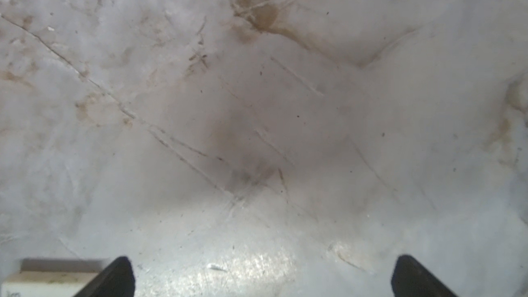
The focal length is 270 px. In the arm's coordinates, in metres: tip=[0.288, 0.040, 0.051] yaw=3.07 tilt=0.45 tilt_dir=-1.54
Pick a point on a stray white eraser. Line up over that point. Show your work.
Stray white eraser: at (34, 293)
Going straight down, the gripper lands at: (270, 225)
Gap right in the image ≈ -0.111 m
Gap up in the image ≈ -0.030 m
Image right, in the arm's axes = (cos(yaw), sin(yaw)) = (cos(3.07), sin(3.07)) = (-0.997, 0.072)
Image up, in the arm's axes = (-sin(yaw), cos(yaw)) = (-0.072, -0.997)
Move = gap right · image right + gap up · image up = -0.111 · (-0.997, 0.072) + (-0.030) · (-0.072, -0.997) = (0.113, 0.022) m
New position = tip + move = (0.288, 0.040) + (0.113, 0.022) = (0.401, 0.062) m
Length of the move = √(0.113² + 0.022²) = 0.115 m
Lined up to begin with (within 0.02 m)? 0.115 ≥ 0.02, so no
